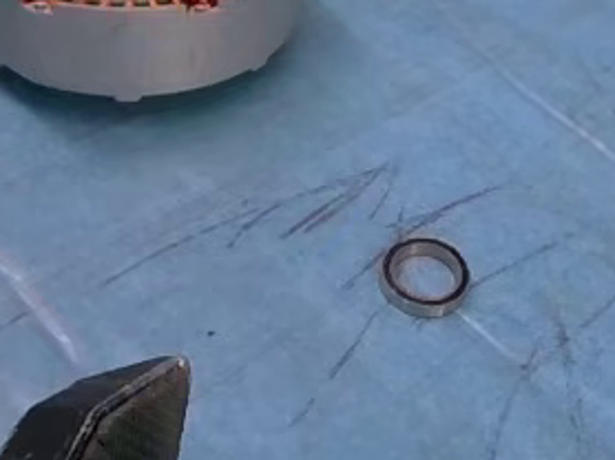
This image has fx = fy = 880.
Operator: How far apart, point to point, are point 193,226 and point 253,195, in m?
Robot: 0.017 m.
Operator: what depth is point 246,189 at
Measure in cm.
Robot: 21.2 cm.
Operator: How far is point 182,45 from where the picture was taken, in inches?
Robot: 8.4 in.
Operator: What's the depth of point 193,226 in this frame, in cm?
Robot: 20.3 cm.
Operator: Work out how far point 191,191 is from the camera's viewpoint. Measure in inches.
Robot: 8.3 in.
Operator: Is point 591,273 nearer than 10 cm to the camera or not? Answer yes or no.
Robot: No.
